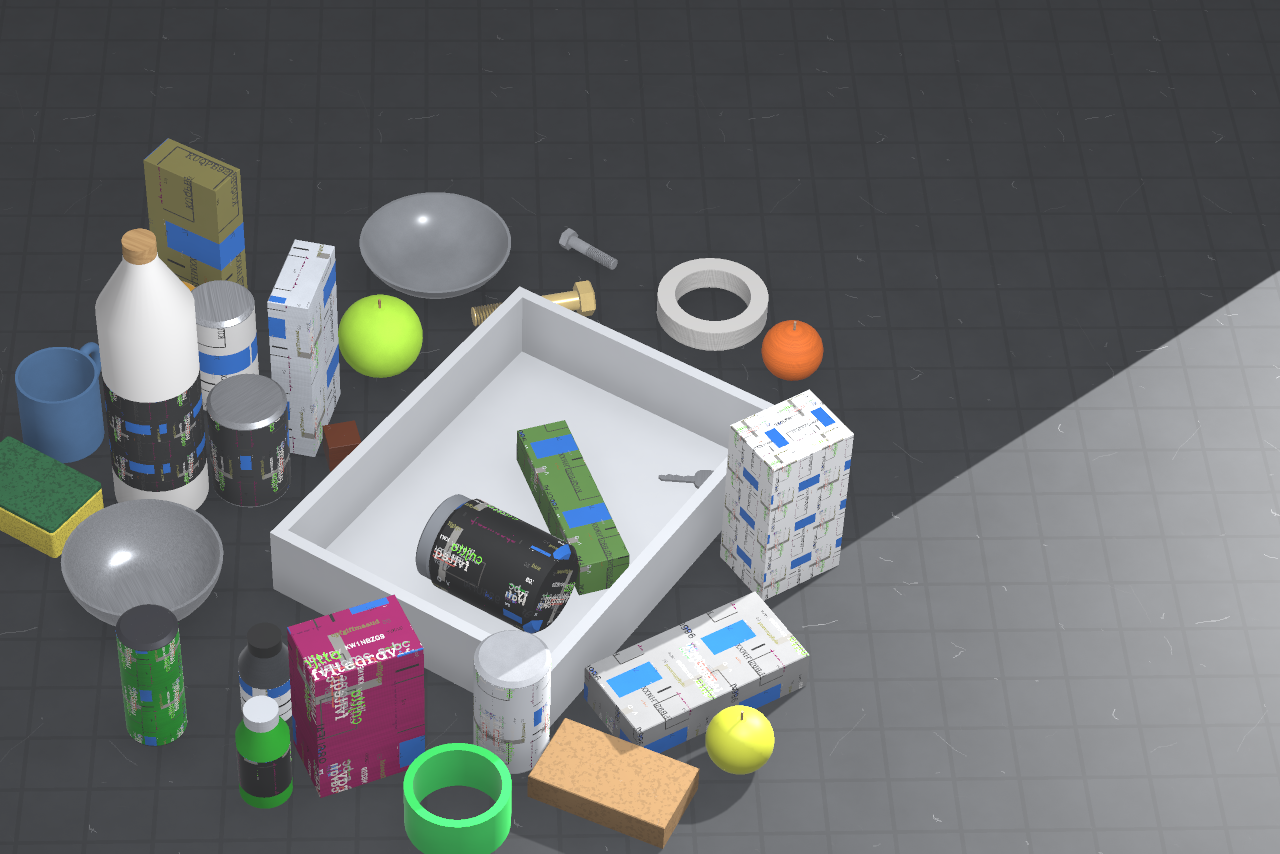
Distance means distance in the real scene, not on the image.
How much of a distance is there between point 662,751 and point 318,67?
3.320 feet

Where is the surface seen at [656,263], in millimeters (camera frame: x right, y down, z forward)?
(17, -166, 3358)

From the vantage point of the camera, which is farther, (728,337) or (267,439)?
(728,337)

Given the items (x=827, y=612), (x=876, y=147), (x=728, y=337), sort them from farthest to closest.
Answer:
(x=876, y=147) → (x=728, y=337) → (x=827, y=612)

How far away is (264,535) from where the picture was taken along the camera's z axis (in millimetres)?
3070

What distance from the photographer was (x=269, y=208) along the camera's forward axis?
11.144 ft

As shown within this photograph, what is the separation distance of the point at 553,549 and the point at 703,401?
278 mm

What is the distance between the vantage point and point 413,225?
3.365 metres

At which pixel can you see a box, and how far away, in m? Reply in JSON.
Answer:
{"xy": [696, 674], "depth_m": 2.911}

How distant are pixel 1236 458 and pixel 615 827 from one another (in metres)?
0.761

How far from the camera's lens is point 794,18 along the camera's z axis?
143.87 inches

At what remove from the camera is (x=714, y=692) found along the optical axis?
2897 mm

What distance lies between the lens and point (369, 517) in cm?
308.7

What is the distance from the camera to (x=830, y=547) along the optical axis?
9.980ft

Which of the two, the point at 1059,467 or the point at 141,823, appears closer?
the point at 141,823

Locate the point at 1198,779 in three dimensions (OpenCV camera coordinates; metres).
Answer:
(0.490, 0.310, 2.902)

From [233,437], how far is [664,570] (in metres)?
0.413

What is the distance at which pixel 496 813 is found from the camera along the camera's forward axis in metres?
2.786
